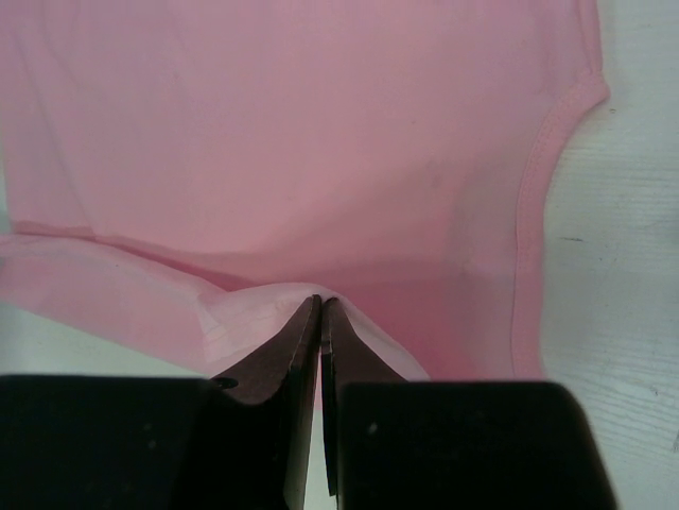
* **range offset the spot at x=20, y=129 behind the spot at x=639, y=298:** 24.6 centimeters
* **depth of the spot at x=326, y=169:** 28.0 centimeters
* **range to the spot at x=185, y=157:** 34.0 centimeters
* **closer to viewer the spot at x=337, y=119 vs the spot at x=500, y=251:** the spot at x=500, y=251
* **the spot at x=501, y=134 distance from lens:** 22.6 centimeters
* **the spot at x=639, y=298 → the spot at x=185, y=157 length:** 32.5 centimeters
* **the spot at x=501, y=134 to the spot at x=337, y=119 dist:** 10.3 centimeters
* **3D distance between the spot at x=20, y=129 and the spot at x=500, y=251:** 51.3 centimeters
